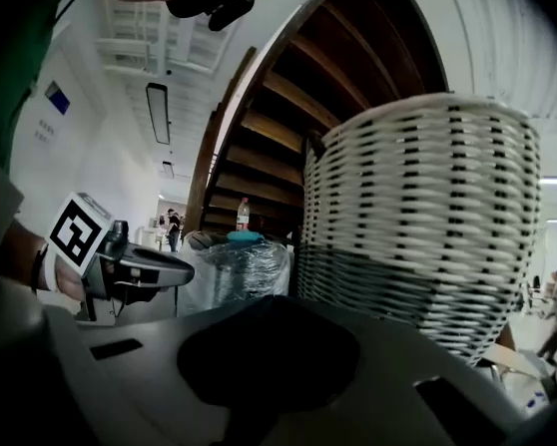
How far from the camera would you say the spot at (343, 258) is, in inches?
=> Depth: 6 inches.
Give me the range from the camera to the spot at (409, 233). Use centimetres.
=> Approximately 10 centimetres.
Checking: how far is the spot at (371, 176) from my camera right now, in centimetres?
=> Roughly 12 centimetres.
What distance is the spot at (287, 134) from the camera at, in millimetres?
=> About 1057 millimetres.
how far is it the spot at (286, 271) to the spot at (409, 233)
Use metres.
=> Somewhere around 0.75 metres.
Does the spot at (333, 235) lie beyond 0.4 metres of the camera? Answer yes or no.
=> no
